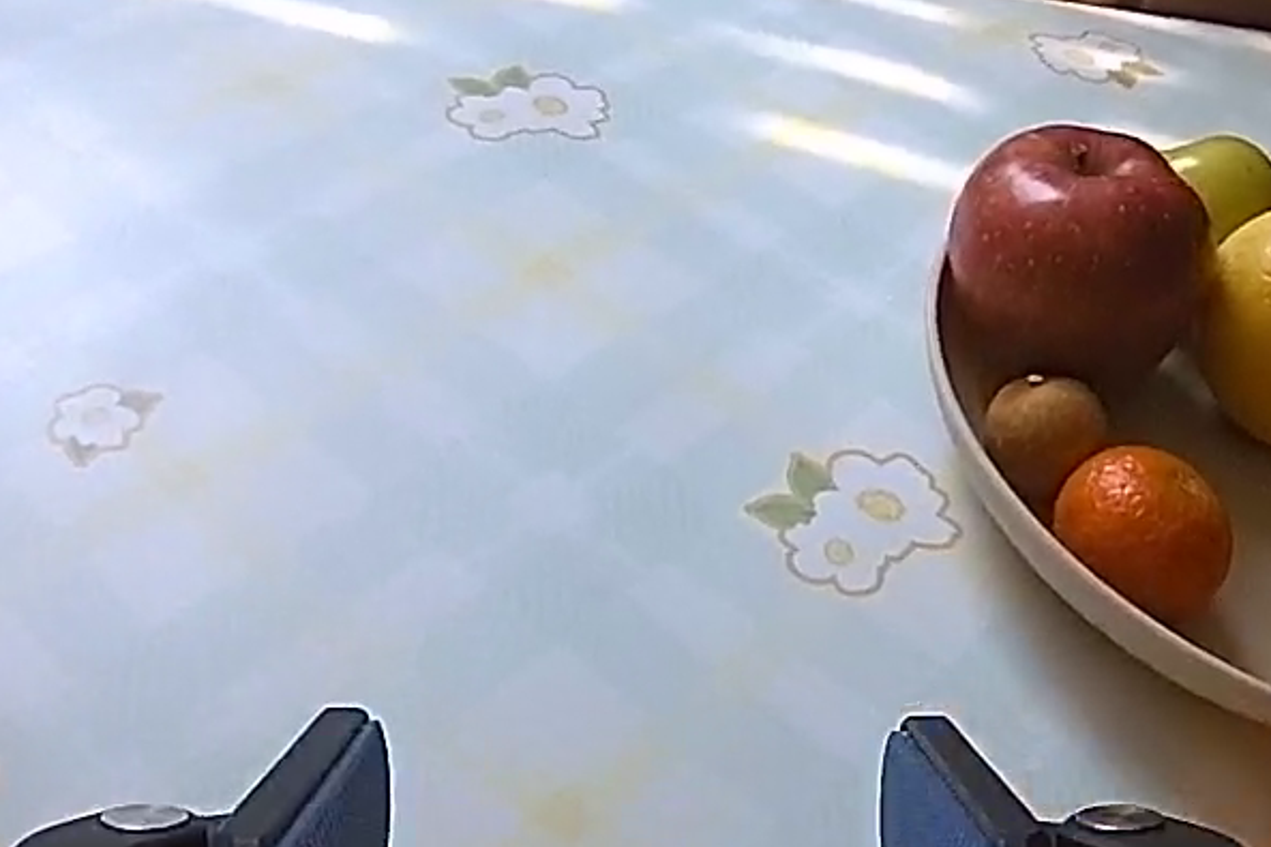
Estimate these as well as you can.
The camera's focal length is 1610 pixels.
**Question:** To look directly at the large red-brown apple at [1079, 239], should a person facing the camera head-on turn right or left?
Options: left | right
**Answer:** left

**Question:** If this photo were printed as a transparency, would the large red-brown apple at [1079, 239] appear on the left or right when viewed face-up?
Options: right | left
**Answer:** right

